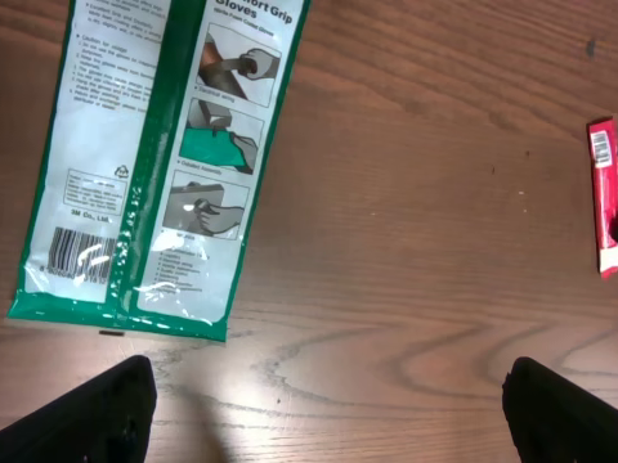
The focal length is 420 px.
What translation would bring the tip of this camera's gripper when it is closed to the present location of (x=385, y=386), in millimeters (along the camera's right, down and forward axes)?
(66, 106, 278)

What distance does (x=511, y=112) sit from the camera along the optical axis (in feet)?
1.146

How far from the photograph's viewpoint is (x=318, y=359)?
1.148 ft

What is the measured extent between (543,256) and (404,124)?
0.196 metres

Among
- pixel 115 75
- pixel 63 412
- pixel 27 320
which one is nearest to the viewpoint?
pixel 63 412

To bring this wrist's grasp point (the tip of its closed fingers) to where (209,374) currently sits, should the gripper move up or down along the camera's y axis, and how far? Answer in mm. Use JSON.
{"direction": "down", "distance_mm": 78}

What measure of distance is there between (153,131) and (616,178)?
0.411m

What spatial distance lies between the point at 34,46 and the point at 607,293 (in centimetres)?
53.6

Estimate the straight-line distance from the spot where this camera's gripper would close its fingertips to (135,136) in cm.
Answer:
22.4

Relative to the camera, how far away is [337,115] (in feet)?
1.022

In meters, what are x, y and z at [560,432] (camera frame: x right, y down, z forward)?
(0.045, 0.036, 0.072)

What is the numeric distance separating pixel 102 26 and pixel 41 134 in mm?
77

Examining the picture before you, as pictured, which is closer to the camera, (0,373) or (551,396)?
(551,396)

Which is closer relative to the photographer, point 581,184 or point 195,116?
point 195,116

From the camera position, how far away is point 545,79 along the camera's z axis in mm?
351

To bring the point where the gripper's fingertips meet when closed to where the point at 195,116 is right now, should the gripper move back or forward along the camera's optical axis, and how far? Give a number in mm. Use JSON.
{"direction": "forward", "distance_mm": 176}

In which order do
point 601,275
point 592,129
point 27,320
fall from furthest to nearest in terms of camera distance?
1. point 601,275
2. point 592,129
3. point 27,320

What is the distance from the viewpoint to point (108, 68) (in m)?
0.256

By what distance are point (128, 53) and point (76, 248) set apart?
0.126m

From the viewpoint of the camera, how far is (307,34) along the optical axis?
0.294m

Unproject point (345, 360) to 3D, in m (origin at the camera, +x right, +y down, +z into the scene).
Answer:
(0.032, 0.111, 0.357)

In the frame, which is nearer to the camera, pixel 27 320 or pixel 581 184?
pixel 27 320

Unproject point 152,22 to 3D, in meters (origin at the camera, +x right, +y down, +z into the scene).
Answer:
(-0.095, -0.127, 0.256)

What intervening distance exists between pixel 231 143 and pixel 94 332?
0.165 m

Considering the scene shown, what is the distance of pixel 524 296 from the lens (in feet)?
1.293

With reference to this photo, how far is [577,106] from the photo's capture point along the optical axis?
1.199ft

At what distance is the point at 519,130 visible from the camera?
0.355 m
